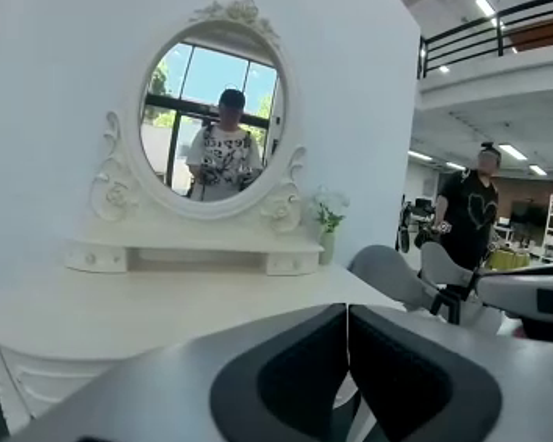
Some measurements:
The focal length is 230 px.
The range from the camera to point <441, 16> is 232.7 centimetres.
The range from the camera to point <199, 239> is 70.5 centimetres.
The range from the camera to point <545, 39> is 116.8 centimetres.
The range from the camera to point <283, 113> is 76.5 centimetres.
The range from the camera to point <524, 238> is 410.2 centimetres.
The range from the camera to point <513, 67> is 147.1 centimetres.
